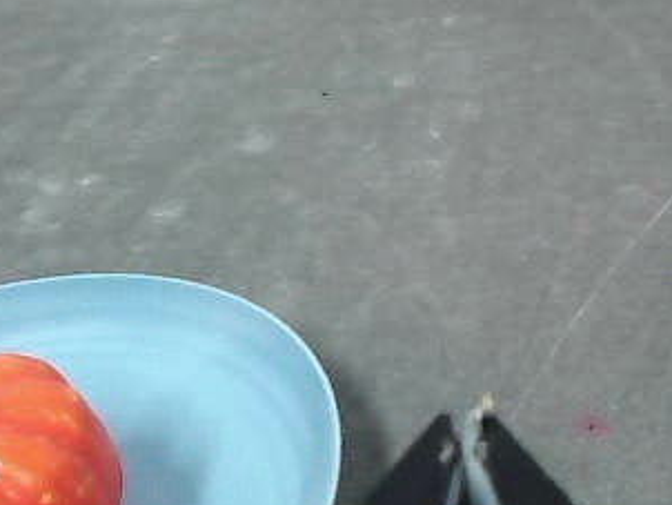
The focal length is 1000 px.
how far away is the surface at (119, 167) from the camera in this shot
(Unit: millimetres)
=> Close to 474 millimetres.
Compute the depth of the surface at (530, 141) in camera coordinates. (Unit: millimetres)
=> That's 438 millimetres.
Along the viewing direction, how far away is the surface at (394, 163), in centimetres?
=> Around 43.9 centimetres.
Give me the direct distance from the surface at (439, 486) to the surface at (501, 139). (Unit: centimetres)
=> They're about 35.4 centimetres apart.
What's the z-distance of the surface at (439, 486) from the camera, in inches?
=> The surface at (439, 486) sits about 4.1 inches away.
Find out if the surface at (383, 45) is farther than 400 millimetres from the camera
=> yes
